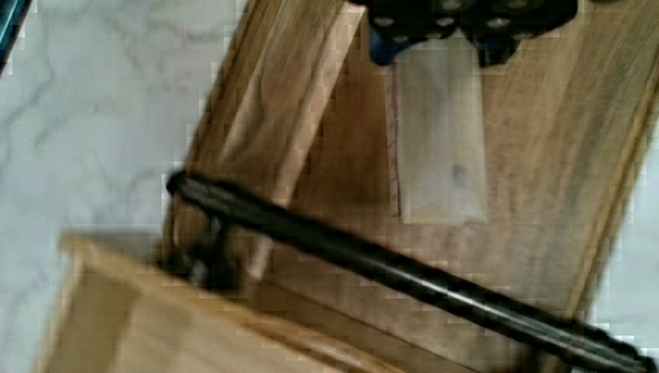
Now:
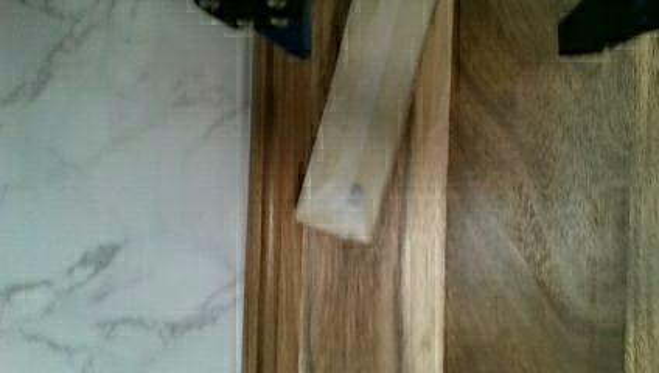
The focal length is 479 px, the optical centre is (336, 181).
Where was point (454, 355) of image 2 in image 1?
[341, 85]
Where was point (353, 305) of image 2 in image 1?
[298, 45]
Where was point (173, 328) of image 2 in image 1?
[191, 40]
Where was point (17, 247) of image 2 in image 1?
out of view
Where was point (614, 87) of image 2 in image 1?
out of view
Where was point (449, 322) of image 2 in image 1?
[345, 68]
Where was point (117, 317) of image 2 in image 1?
[161, 25]
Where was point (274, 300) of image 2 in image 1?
[256, 30]
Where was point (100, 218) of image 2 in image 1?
out of view
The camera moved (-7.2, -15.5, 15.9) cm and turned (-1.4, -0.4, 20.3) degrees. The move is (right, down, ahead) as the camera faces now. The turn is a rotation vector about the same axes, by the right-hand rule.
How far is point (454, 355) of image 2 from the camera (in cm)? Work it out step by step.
Same point in image 1: (341, 85)
Lens distortion: small
Without the rotation = (341, 85) rotated by (1.4, 0.4, -20.3) degrees = (308, 77)
Disparity in y = 77 − 355 = -278 px
Pixels from centre = 77 − 181 = -104 px
Depth = (focal length × move down − pixels from centre × move ahead) ÷ disparity = (479 × (-15.5) − (-104) × 15.9) ÷ (-278) = (-7424.5 − (-1653.6)) ÷ (-278) = -5770.9 ÷ (-278) = 20.8 cm
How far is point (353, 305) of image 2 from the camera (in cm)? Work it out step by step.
Same point in image 1: (298, 45)
Lens distortion: small
Without the rotation = (298, 45) rotated by (1.4, 0.4, -20.3) degrees = (254, 54)
Disparity in y = 54 − 305 = -251 px
Pixels from centre = 54 − 181 = -127 px
Depth = (focal length × move down − pixels from centre × move ahead) ÷ disparity = (479 × (-15.5) − (-127) × 15.9) ÷ (-251) = (-7424.5 − (-2019.3)) ÷ (-251) = -5405.2 ÷ (-251) = 21.5 cm
